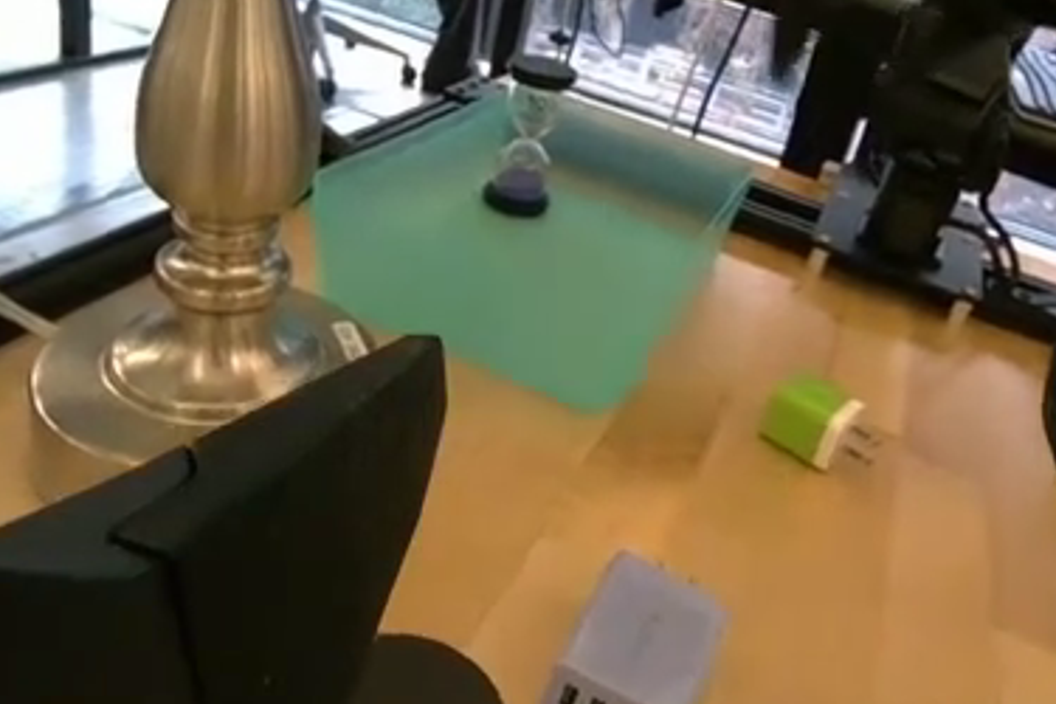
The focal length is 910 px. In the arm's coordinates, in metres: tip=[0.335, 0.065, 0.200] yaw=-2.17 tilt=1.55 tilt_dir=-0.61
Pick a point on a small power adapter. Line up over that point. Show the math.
Small power adapter: pixel (632, 671)
Spot straight below the gripper: below the image
Offset right in the image ≈ 0.030 m
Offset up in the image ≈ 0.120 m
Image right, in the arm's axes = (cos(yaw), sin(yaw)) = (cos(-2.17), sin(-2.17)) = (-0.564, -0.826)
Image up, in the arm's axes = (-sin(yaw), cos(yaw)) = (0.826, -0.564)
Move = offset right × image right + offset up × image up = 0.030 × (-0.564, -0.826) + 0.120 × (0.826, -0.564) = (0.082, -0.092) m
New position = tip + move = (0.335, 0.065) + (0.082, -0.092) = (0.417, -0.027) m
Distance to move = √(0.082² + (-0.092)²) = 0.123 m
Lined up before the move (within 0.02 m)? 0.123 ≥ 0.02, so no
